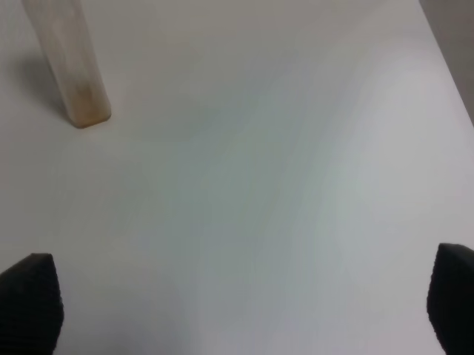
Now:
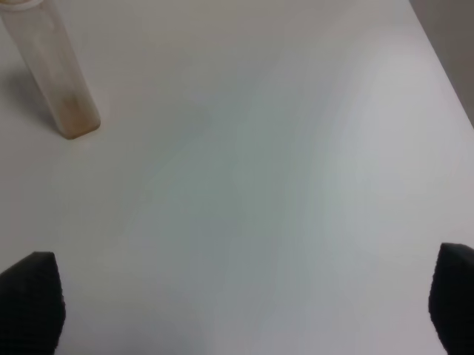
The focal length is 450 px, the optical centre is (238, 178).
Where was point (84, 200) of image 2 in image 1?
[90, 190]
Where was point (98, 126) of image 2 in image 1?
[108, 117]
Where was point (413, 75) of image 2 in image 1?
[424, 87]
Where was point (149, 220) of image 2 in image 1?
[154, 213]
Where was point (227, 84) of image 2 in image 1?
[239, 84]
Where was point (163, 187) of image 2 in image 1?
[169, 182]
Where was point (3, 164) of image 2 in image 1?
[12, 148]
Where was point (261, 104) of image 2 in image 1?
[271, 106]
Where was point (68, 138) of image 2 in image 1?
[78, 127]
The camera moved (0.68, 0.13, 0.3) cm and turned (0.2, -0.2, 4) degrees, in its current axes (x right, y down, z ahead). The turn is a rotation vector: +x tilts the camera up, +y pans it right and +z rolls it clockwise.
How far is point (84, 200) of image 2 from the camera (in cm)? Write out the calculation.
Match in image 1: (90, 190)
Lens distortion: small
With the camera's turn undone = (90, 190) rotated by (-0.2, 0.2, -4) degrees = (93, 202)
Disparity in x = 93 - 84 = 9 px, too small to triangulate
Estimated depth: about 37.0 cm
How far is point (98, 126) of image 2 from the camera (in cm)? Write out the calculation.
Match in image 1: (108, 117)
Lens distortion: small
With the camera's turn undone = (108, 117) rotated by (-0.2, 0.2, -4) degrees = (106, 128)
Disparity in x = 106 - 98 = 8 px, too small to triangulate
Estimated depth: about 42.1 cm
